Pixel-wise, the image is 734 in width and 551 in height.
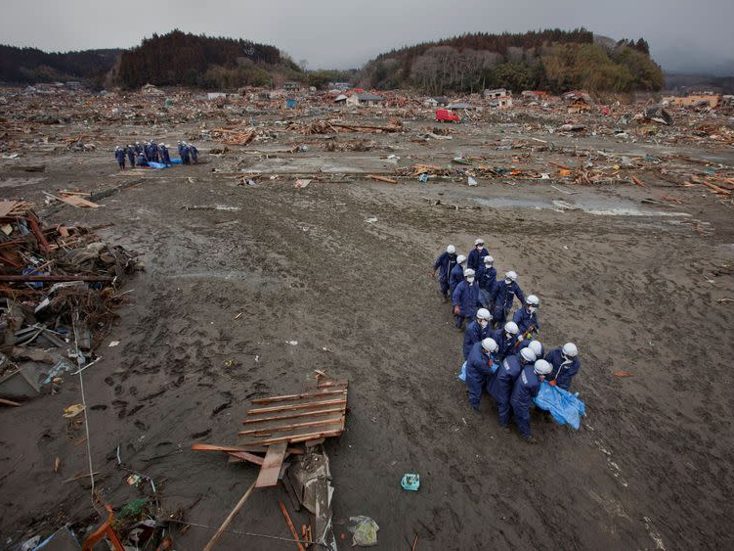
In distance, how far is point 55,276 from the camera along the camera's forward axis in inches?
274

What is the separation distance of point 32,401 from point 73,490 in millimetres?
1983

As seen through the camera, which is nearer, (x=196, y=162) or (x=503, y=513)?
(x=503, y=513)

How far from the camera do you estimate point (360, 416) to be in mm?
5049

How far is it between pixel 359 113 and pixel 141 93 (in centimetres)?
6083

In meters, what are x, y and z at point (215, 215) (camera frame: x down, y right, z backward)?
(-2.06, -5.23, -12.33)

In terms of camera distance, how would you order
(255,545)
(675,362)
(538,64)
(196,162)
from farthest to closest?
(538,64) > (196,162) > (675,362) > (255,545)

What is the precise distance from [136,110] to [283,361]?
181 ft

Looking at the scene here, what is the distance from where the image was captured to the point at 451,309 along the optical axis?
24.9ft

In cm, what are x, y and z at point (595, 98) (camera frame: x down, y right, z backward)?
(-3336, 4313, -6633)

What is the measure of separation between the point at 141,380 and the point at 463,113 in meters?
47.5

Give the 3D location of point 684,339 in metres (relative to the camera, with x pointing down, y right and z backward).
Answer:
(1.22, 6.09, -6.72)

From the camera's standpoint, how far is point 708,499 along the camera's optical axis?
4056 mm

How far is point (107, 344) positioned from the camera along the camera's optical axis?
6336 mm

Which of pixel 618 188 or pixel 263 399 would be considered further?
pixel 618 188

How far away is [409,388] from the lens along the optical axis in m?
5.57

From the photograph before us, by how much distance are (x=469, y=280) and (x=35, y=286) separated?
27.4ft

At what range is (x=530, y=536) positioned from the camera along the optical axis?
146 inches

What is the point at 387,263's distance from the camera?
30.8 feet

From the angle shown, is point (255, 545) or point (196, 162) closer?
point (255, 545)

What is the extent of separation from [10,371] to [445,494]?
6.30 metres

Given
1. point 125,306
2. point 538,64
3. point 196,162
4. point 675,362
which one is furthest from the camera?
point 538,64

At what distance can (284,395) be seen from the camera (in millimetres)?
5204
